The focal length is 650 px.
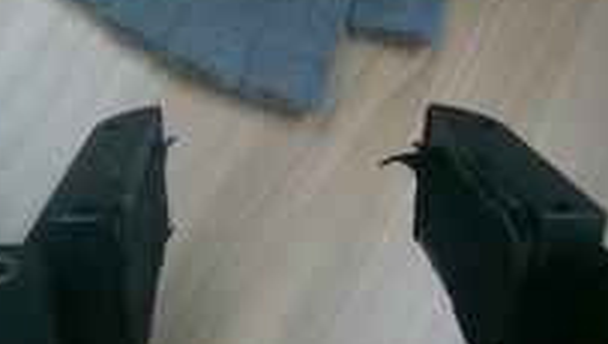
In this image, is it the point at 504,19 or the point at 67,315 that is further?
the point at 504,19

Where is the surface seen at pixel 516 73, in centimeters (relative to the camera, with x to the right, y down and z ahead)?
(6.9, -3.2, 21.9)

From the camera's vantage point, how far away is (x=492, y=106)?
21.2 centimetres

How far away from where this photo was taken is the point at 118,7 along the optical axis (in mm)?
189

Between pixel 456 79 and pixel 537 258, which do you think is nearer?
pixel 537 258

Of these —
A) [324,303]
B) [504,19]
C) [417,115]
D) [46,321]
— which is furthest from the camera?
[504,19]

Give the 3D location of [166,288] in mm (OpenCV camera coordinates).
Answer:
(-37, 31, 170)

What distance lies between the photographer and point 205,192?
0.182 meters

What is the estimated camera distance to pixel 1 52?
0.604ft

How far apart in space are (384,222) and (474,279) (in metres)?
0.098

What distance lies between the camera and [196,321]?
0.169m

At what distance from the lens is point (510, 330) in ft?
0.274

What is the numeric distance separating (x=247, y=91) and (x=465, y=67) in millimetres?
74

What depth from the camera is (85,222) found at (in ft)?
0.255

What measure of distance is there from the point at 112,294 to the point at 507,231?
0.164 ft

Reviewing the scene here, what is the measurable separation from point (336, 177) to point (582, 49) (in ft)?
0.332

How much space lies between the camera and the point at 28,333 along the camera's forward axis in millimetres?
64

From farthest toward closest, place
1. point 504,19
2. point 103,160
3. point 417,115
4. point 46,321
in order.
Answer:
1. point 504,19
2. point 417,115
3. point 103,160
4. point 46,321

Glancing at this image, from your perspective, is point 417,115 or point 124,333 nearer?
point 124,333

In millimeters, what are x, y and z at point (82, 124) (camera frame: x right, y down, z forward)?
(-64, -14, 181)

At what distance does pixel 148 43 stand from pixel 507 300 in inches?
5.46

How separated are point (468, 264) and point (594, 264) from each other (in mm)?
17

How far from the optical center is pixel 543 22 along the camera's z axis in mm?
228
